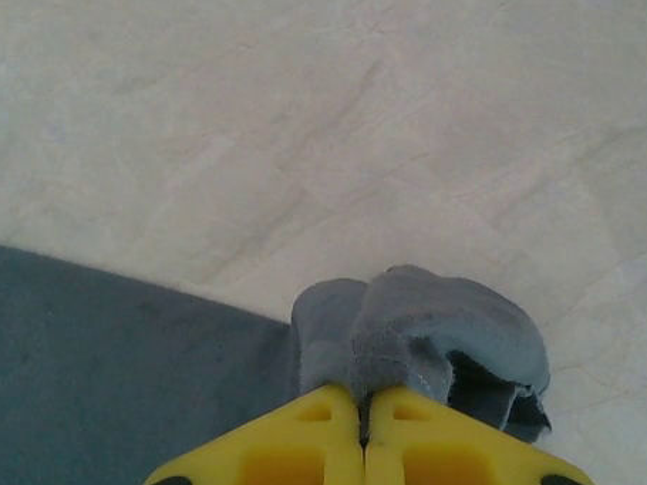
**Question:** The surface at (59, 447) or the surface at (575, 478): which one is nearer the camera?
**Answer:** The surface at (575, 478)

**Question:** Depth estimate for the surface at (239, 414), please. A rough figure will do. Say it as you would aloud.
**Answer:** Three hundred thirty-seven millimetres

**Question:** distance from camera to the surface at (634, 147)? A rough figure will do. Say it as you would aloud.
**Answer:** Three hundred millimetres

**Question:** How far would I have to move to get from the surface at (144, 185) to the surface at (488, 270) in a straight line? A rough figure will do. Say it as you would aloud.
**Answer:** Two hundred thirty-three millimetres

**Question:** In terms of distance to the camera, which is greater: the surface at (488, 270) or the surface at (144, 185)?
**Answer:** The surface at (144, 185)

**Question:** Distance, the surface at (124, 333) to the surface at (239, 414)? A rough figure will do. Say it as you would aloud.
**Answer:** Ninety-five millimetres

